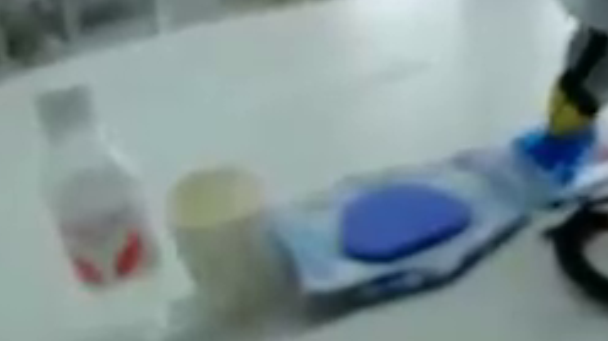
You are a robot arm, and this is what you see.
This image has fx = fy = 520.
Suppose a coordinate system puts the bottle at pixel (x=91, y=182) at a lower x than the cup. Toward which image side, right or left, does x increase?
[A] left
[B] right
[B] right
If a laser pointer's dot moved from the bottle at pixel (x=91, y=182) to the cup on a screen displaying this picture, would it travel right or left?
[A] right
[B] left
[A] right
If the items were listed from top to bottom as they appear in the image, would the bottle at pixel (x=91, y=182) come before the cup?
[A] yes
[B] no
[A] yes
